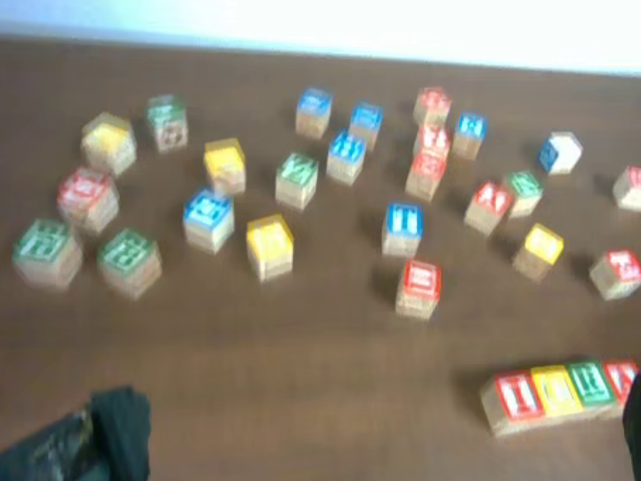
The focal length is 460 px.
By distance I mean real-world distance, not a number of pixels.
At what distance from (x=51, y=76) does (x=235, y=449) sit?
1.492ft

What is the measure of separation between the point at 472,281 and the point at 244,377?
0.212 meters

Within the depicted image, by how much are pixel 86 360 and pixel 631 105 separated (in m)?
0.735

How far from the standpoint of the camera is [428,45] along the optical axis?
62.7 centimetres

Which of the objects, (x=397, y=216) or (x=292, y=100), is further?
(x=292, y=100)

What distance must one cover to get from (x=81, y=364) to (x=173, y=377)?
63 mm

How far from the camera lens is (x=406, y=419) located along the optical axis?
32.2 centimetres

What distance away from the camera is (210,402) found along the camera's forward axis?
32.3 cm

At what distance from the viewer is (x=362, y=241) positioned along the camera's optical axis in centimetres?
42.1

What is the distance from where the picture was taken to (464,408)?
33.0 centimetres

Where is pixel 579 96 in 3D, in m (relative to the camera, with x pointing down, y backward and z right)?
(-0.207, -0.619, 0.373)

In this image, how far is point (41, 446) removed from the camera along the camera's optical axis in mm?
76

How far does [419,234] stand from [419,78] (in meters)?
0.302

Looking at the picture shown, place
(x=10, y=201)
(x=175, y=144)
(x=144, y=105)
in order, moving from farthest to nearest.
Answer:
(x=144, y=105), (x=175, y=144), (x=10, y=201)

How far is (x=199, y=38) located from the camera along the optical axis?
1.973 feet

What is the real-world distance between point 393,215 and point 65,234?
0.849 feet

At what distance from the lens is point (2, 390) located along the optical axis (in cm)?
32.1

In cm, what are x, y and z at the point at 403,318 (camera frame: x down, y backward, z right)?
(6.4, -37.4, 7.0)

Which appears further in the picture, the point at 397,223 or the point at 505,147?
the point at 505,147

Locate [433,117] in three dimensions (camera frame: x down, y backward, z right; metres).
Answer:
(-0.143, -0.525, 0.132)

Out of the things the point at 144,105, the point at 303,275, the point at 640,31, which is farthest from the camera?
the point at 640,31

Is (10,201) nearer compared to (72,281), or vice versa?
(72,281)

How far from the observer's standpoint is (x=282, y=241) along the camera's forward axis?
1.234 feet
